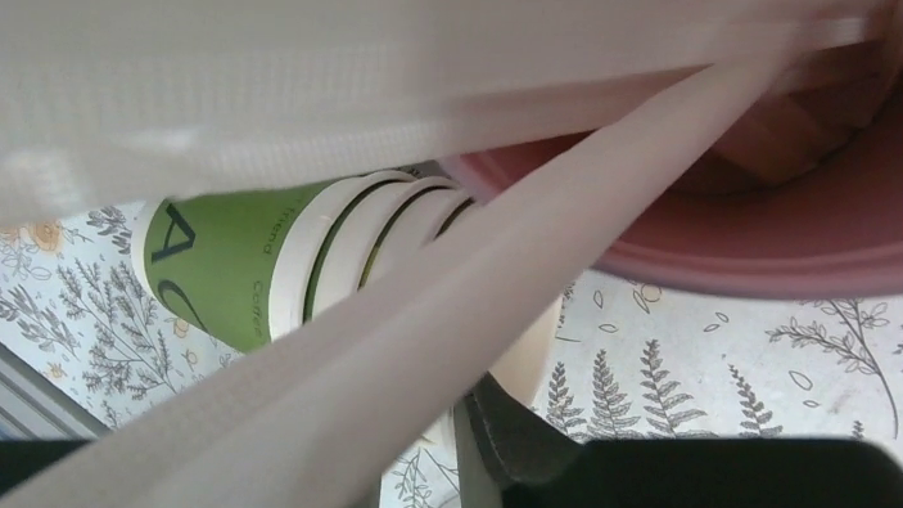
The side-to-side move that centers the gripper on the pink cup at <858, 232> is 59 mm to the right.
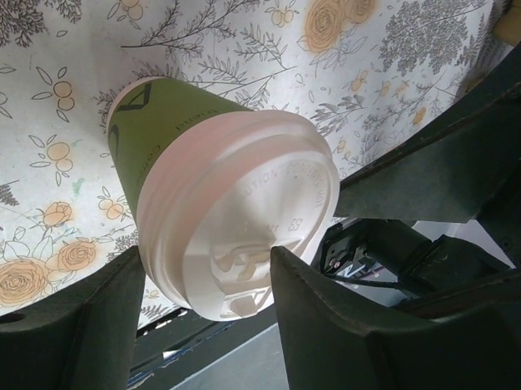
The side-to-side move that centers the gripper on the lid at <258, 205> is 18 mm to the right.
